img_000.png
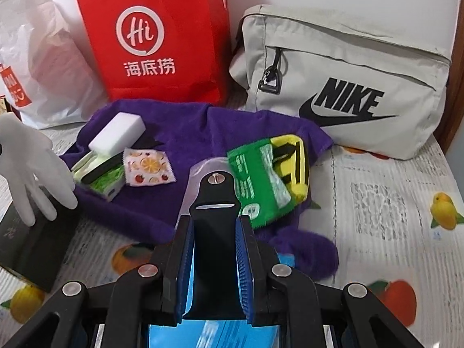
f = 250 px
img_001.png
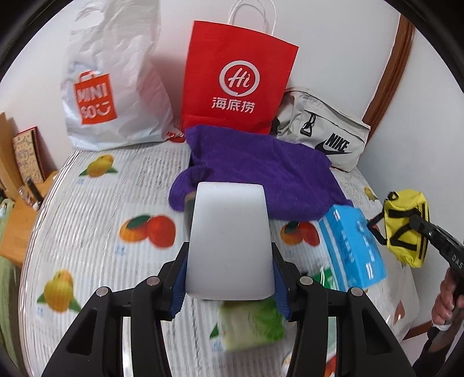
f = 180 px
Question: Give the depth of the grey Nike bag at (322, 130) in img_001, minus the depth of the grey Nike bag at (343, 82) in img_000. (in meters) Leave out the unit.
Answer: 0.119

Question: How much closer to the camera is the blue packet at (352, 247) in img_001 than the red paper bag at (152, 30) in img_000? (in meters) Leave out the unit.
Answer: 0.109

